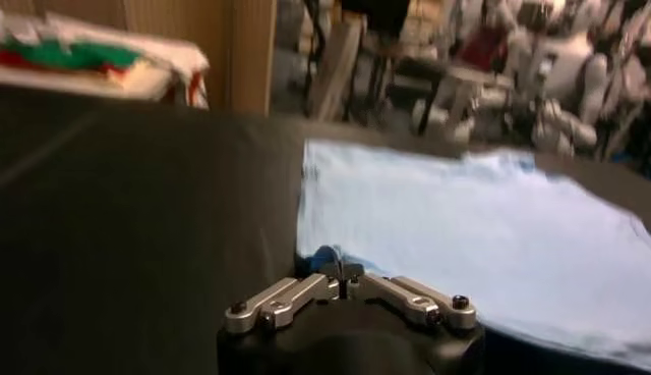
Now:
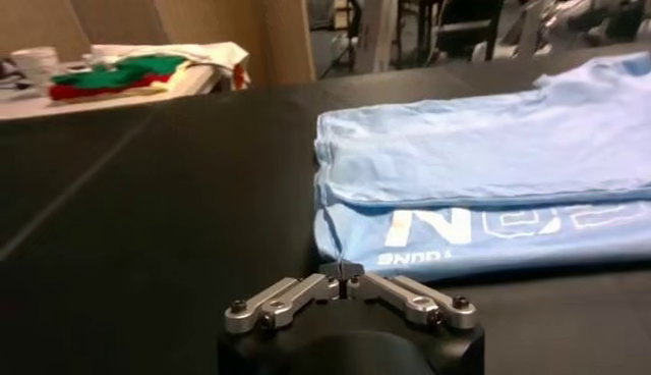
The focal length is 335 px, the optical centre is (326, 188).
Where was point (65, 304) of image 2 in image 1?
out of view
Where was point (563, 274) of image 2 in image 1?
out of view
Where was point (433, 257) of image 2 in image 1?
hidden
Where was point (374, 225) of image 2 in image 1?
hidden
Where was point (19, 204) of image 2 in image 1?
out of view
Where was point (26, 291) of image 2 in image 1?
out of view
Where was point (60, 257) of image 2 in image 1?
out of view
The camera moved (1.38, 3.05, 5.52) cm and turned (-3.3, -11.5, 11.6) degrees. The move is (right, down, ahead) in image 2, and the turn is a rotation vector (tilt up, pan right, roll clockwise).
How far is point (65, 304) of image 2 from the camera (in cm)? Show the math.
Match in image 1: out of view, so can't triangulate
Depth by eye ~ 24.8 cm
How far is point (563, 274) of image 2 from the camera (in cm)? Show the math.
Match in image 1: out of view, so can't triangulate
Depth by eye ~ 21.9 cm
